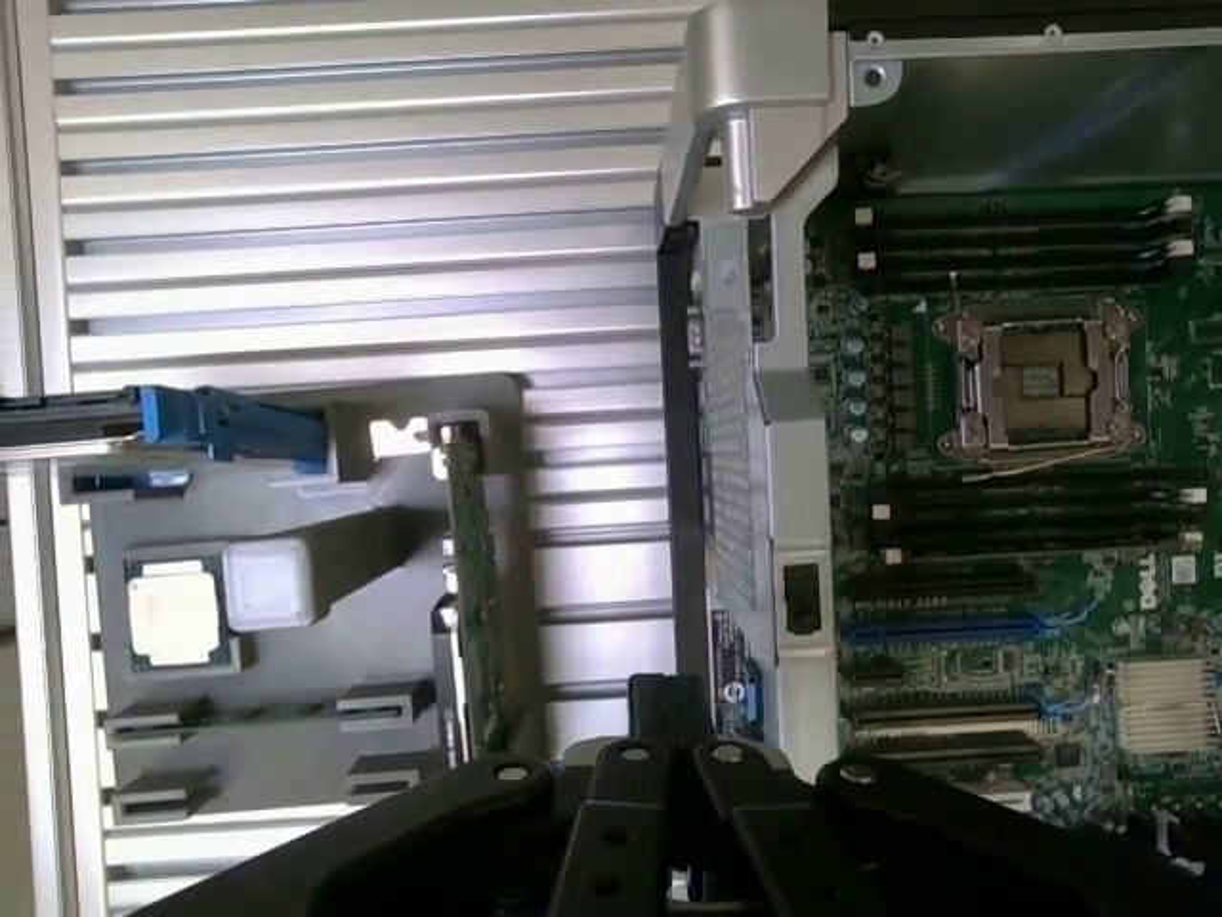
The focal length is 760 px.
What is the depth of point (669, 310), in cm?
35.8
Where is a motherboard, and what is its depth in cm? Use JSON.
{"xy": [1016, 348], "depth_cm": 35.7}
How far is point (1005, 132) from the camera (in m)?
0.287
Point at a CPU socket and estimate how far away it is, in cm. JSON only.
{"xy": [1041, 386], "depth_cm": 35.7}
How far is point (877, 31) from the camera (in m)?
0.208
